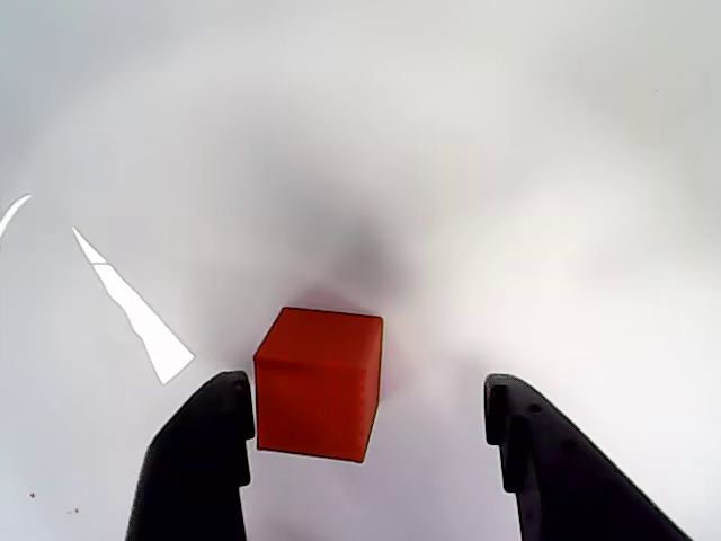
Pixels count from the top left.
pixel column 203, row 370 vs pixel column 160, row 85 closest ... pixel column 160, row 85
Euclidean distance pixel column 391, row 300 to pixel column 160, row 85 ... 72 mm
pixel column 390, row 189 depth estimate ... 126 mm
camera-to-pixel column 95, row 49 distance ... 122 mm
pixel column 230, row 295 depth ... 140 mm
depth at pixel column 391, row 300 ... 135 mm
